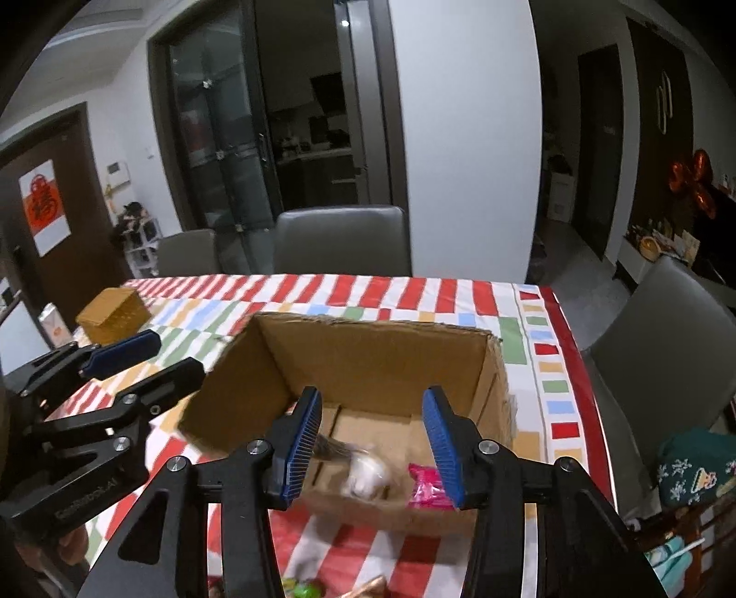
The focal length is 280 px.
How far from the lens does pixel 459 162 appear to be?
3.412 ft

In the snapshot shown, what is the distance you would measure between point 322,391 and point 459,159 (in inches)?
44.05

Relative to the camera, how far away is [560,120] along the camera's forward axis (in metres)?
2.072

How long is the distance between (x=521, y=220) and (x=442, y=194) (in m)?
0.388

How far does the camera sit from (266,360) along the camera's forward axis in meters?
0.295

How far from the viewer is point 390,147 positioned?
3.517 feet

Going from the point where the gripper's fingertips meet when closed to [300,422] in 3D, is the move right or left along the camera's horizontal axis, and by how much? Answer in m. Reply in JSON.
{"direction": "left", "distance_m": 0.027}

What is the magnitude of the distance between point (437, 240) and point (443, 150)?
43.5 cm

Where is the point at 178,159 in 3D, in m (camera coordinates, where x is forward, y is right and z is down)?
(1.378, -1.323, -1.078)

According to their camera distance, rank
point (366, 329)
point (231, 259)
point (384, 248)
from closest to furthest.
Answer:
point (366, 329) → point (384, 248) → point (231, 259)

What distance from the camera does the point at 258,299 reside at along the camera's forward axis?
58.2 centimetres

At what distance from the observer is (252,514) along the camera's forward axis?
0.052m

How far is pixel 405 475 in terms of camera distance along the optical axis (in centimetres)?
26.6

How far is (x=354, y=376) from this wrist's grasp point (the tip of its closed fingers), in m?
0.167

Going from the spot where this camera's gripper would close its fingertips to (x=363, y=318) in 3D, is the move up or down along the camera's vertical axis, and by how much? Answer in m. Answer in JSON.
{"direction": "up", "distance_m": 0.035}

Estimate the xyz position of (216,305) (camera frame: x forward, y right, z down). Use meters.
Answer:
(0.588, -0.359, -0.028)

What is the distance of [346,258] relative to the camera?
0.704m

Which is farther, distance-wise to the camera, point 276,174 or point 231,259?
point 231,259

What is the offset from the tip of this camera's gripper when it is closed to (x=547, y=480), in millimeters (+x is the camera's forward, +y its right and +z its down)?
(-65, 53, 14)

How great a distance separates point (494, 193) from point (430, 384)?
3.676 feet

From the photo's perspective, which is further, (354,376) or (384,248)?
(384,248)

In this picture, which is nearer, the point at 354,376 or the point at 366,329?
the point at 366,329

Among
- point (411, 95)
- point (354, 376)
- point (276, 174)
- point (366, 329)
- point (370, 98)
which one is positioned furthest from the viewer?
point (276, 174)

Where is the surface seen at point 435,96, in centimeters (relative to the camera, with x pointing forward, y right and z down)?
(87.6, 25.8, -89.8)

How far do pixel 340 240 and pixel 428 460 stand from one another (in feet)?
1.854

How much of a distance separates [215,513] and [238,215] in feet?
5.818

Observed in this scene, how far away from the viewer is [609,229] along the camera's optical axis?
1801mm
